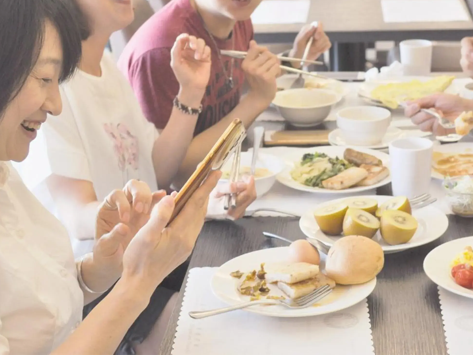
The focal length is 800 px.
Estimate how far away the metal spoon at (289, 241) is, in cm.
130.9
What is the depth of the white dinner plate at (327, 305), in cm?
117.2
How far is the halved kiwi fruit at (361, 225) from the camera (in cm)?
131.8
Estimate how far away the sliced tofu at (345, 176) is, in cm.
159.1
